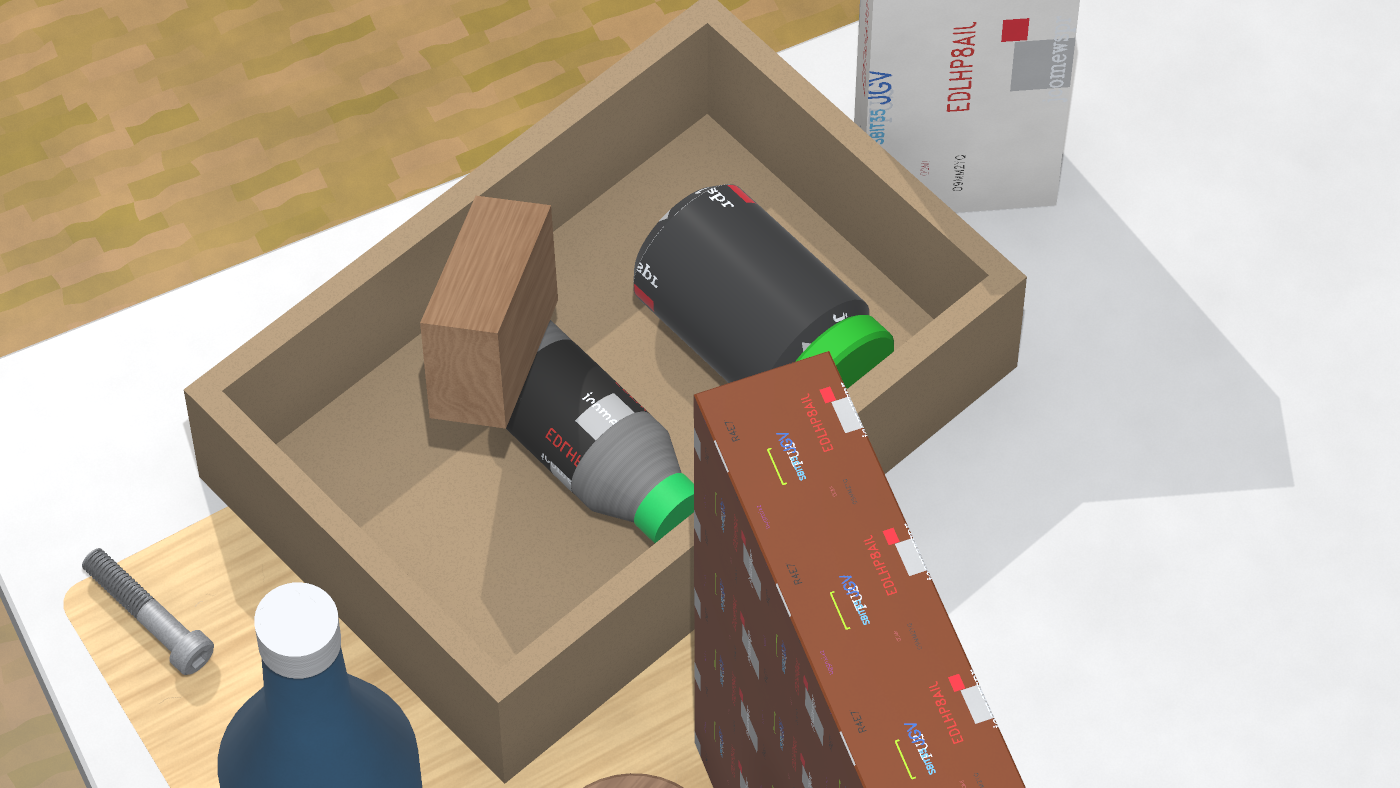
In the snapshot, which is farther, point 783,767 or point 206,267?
point 206,267

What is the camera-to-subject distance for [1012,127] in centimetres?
214.0

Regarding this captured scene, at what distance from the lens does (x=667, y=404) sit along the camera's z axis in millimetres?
2143

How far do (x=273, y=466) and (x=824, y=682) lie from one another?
1.229ft

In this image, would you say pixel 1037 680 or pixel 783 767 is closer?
pixel 783 767

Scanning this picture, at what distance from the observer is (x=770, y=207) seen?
2.194 metres

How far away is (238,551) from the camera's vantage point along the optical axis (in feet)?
6.921

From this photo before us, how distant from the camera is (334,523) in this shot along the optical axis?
2.031 meters

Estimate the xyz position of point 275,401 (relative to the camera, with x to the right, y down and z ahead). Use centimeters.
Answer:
(-18.2, 0.3, 210.5)

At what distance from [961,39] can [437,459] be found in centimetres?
29.1

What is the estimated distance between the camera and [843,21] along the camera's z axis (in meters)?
3.128

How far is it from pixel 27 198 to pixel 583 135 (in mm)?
987

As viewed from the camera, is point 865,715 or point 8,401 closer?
point 865,715

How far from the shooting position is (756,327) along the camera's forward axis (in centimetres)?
209.3

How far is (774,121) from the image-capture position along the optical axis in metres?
2.167

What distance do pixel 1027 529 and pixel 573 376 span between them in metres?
0.207

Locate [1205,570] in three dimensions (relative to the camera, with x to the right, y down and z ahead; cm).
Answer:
(21.7, 7.6, 210.5)
